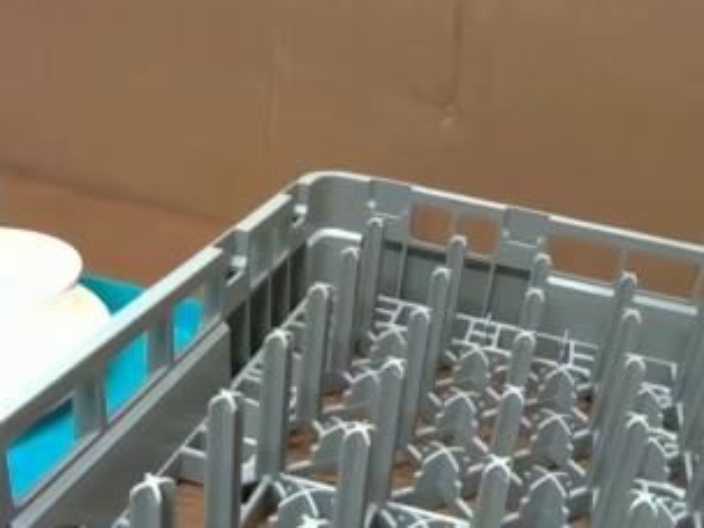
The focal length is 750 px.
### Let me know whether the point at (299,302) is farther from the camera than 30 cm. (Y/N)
Y

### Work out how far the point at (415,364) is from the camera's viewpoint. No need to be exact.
Close to 42 cm.

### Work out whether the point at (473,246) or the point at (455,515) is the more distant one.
It's the point at (473,246).

